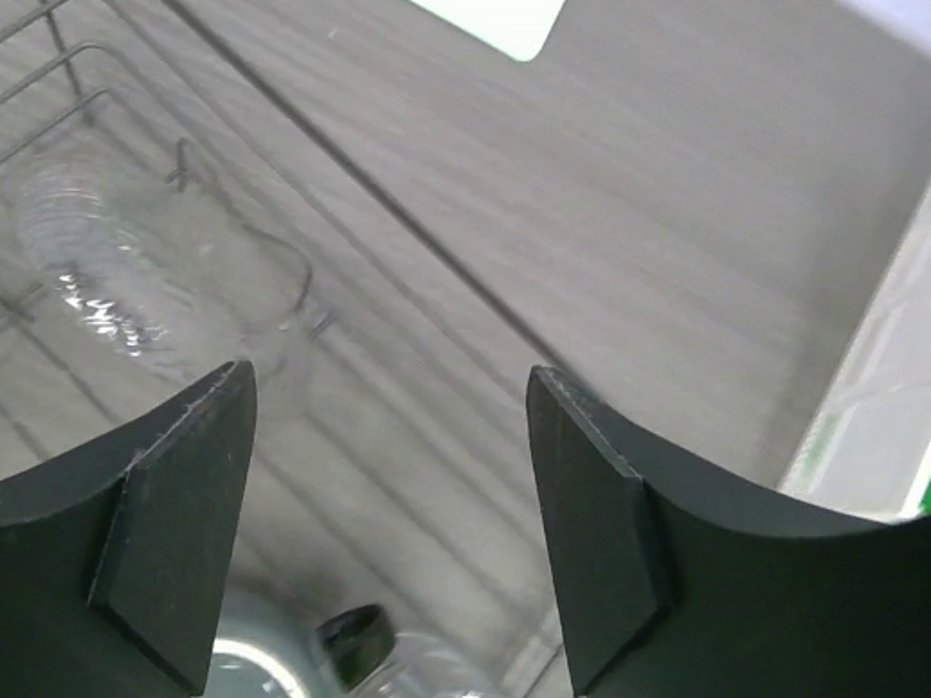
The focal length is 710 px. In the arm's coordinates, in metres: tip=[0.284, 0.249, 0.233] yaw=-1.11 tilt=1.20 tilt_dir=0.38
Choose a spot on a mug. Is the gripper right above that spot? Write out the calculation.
Mug: at (245, 686)
Where the gripper would land: (313, 467)
Offset right in the picture ≈ -0.026 m
Offset up in the picture ≈ -0.077 m
Picture right, in the arm's axes = (cos(yaw), sin(yaw)) = (cos(-1.11), sin(-1.11)) = (0.445, -0.896)
Picture up, in the arm's axes = (-sin(yaw), cos(yaw)) = (0.896, 0.445)
Move = offset right × picture right + offset up × picture up = -0.026 × (0.445, -0.896) + (-0.077) × (0.896, 0.445) = (-0.081, -0.011) m
Target = tip + move = (0.284, 0.249) + (-0.081, -0.011) = (0.203, 0.238) m
Length of the move = √((-0.081)² + (-0.011)²) = 0.082 m
Lined up (within 0.02 m)? 0.082 ≥ 0.02, so no
